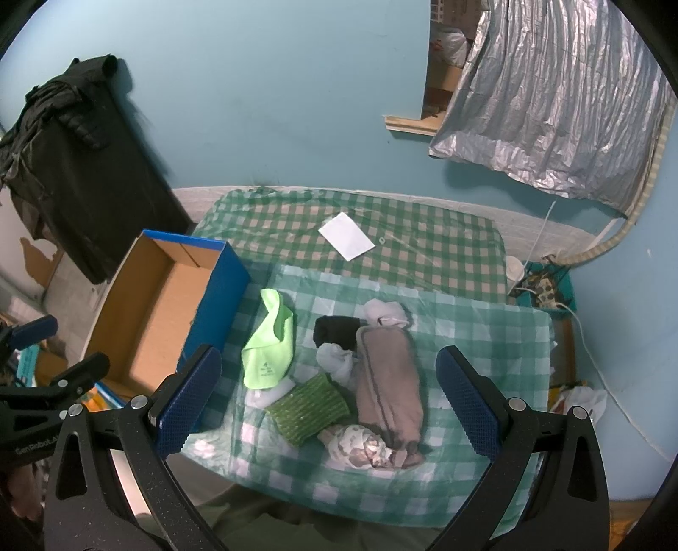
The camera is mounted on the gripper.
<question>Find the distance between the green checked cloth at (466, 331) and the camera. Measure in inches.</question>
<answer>15.2 in</answer>
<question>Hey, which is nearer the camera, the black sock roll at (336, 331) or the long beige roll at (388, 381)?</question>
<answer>the long beige roll</answer>
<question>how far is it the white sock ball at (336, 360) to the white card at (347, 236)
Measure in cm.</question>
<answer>61.5 cm</answer>
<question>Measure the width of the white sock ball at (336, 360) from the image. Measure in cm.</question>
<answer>5.2 cm</answer>
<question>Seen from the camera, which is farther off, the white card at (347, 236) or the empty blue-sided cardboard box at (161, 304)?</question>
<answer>the white card</answer>
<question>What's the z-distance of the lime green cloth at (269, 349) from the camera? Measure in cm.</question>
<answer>39.9 cm</answer>
